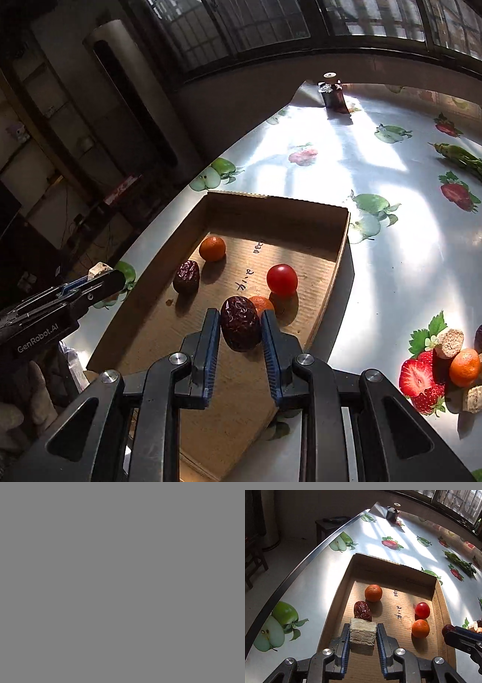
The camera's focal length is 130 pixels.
From the camera's viewpoint, the farther of the beige wafer block at column 363, row 637 and the red tomato at column 422, row 609 is the red tomato.
Looking through the camera, the cardboard box at column 391, row 570 is about 27.0 cm away.
Seen from the camera, the point at column 348, row 574 lies at a depth of 23.8 cm.
From where the picture was taken, the point at column 278, row 609 is about 16.3 cm away.
